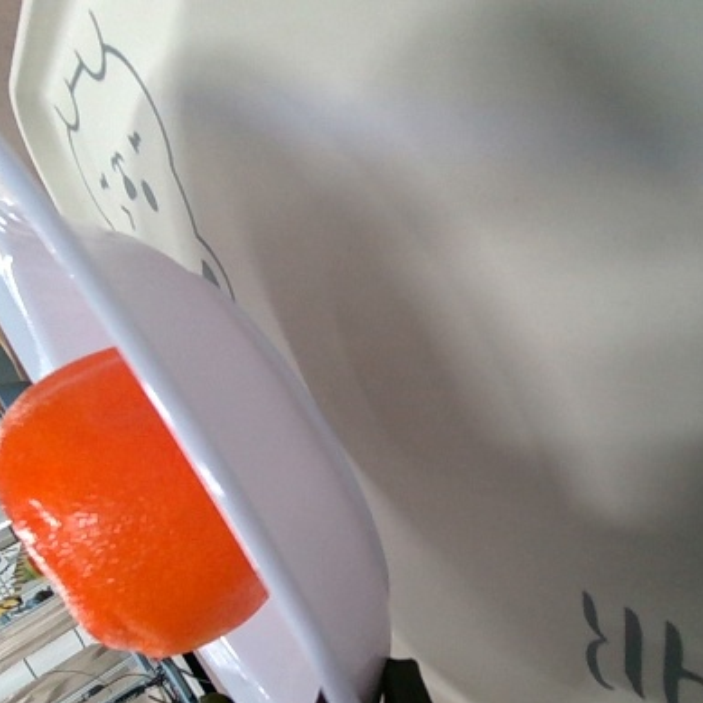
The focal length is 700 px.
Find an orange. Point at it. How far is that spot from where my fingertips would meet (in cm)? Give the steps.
Where the fingertips would meet: pixel (381, 691), depth ≈ 16.4 cm
Orange: pixel (103, 497), depth ≈ 14.2 cm
Forward = object depth - fingertip depth = 14.2 - 16.4 = -2.2 cm
Right of the fingertips ≈ -5.5 cm
Down from the fingertips ≈ -4.7 cm
Straight-line distance = sqrt(forward^2 + right^2 + down^2) = sqrt((-2.2)^2 + (-5.5)^2 + (-4.7)^2) = 7.6 cm
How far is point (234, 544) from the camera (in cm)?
14.8
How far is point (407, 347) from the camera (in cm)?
16.1
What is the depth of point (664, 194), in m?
0.092
